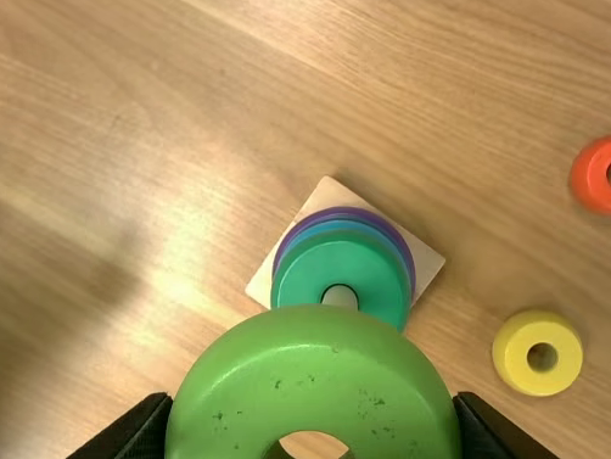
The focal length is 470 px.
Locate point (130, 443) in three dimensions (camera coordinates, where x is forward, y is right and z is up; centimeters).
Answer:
(7.2, -2.7, -3.3)

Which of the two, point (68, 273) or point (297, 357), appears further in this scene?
point (68, 273)

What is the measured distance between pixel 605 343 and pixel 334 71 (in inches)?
9.02

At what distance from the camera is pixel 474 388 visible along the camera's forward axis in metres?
0.28

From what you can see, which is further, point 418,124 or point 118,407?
point 118,407

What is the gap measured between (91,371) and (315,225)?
198 mm

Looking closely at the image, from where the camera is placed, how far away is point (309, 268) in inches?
7.53

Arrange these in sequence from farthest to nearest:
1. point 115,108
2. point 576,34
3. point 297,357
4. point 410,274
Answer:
point 115,108, point 576,34, point 410,274, point 297,357

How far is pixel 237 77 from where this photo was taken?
0.954 ft

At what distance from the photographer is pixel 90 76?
0.30 m

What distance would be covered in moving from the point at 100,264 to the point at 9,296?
69mm

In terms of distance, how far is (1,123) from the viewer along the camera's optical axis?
308mm

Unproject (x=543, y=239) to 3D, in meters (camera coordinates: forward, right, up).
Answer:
(0.276, 0.140, -0.006)

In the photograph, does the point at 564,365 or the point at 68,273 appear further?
the point at 68,273

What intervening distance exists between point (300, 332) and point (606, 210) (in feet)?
0.81

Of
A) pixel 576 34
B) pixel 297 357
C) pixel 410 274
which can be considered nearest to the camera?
pixel 297 357

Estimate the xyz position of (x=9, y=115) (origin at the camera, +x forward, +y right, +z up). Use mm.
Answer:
(307, -191, 74)

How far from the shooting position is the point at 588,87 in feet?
0.88

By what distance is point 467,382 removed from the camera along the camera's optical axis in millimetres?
283

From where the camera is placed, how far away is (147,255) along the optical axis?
30.1 cm

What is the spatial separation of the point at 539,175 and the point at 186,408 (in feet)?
0.85

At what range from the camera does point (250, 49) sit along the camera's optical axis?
289 mm

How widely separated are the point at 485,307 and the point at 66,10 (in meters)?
0.32
